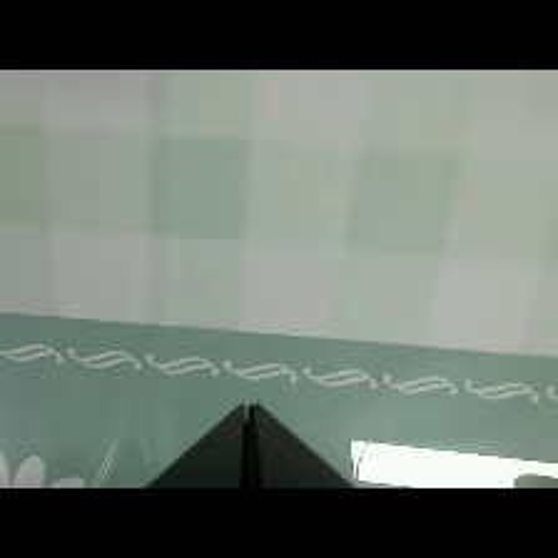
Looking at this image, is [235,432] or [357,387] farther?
[357,387]

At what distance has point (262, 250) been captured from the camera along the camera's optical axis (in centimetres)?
25.7

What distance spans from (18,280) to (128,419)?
89 millimetres

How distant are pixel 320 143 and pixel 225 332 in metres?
0.097

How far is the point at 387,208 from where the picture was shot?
24.7 centimetres

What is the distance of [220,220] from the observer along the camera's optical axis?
0.253 metres

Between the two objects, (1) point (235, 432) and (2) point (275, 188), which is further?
(2) point (275, 188)

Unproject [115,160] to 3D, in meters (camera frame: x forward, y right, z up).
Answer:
(0.245, -0.054, 0.064)

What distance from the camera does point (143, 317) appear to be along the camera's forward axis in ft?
0.897

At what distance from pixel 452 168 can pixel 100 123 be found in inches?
5.84

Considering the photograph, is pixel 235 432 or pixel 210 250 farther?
pixel 210 250

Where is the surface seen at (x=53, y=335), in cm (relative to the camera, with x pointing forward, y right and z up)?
(27.9, -9.2, -1.2)

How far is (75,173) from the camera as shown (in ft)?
0.814

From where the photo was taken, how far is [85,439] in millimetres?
301

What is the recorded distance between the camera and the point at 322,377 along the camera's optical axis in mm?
281

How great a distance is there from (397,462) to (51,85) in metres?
0.242

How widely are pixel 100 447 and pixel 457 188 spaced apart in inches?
8.50

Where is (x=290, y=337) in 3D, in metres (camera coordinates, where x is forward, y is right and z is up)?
(0.273, 0.023, -0.013)

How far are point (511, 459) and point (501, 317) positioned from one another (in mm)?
80

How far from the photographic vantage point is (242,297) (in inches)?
10.51

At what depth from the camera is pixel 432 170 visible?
24.0cm
